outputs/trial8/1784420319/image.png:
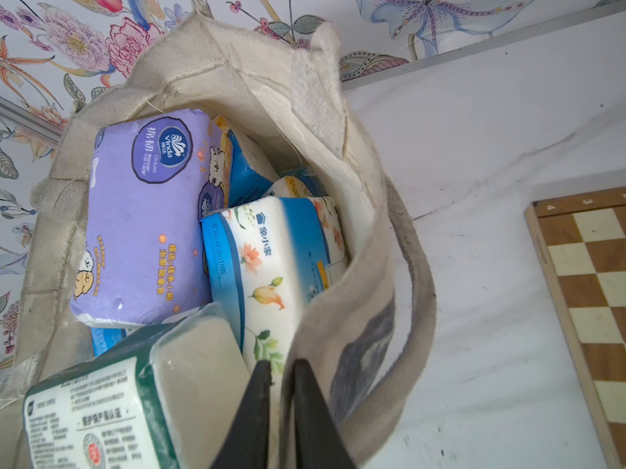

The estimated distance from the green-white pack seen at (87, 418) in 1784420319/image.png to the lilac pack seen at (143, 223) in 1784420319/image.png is 9.9 cm.
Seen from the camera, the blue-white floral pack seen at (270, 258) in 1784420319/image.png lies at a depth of 14.9 cm.
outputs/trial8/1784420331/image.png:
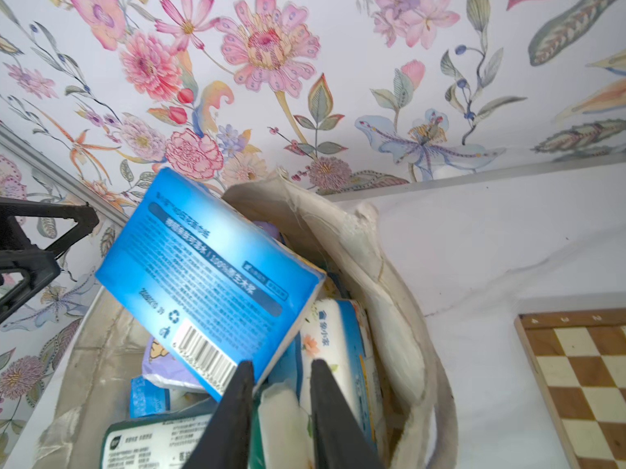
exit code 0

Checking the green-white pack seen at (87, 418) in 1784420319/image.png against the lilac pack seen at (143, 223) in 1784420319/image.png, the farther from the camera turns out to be the lilac pack.
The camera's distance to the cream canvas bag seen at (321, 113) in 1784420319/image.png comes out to 13.2 cm.
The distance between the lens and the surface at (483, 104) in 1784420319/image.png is 36.7 cm.
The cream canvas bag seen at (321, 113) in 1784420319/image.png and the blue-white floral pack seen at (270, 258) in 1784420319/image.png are 7.4 cm apart.
